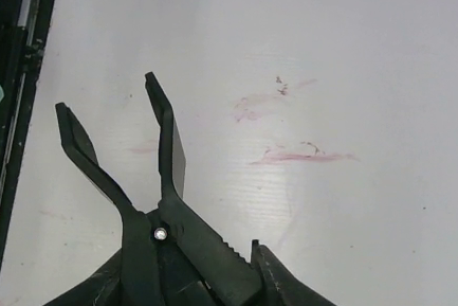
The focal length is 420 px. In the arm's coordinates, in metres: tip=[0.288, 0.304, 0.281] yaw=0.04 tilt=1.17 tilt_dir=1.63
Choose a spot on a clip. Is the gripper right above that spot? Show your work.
Clip: at (163, 250)
Spot straight below the gripper: (196, 254)
Offset right in the image ≈ -0.009 m
Offset up in the image ≈ -0.003 m
Image right, in the arm's axes = (cos(yaw), sin(yaw)) = (cos(0.04), sin(0.04)) = (0.999, 0.040)
Image up, in the arm's axes = (-sin(yaw), cos(yaw)) = (-0.040, 0.999)
Move = offset right * image right + offset up * image up = -0.009 * (0.999, 0.040) + (-0.003) * (-0.040, 0.999) = (-0.009, -0.003) m
Goal = tip + move = (0.288, 0.304) + (-0.009, -0.003) = (0.279, 0.301) m
Distance to move = sqrt((-0.009)^2 + (-0.003)^2) = 0.009 m
Lined up (within 0.02 m)? 0.009 < 0.02, so yes
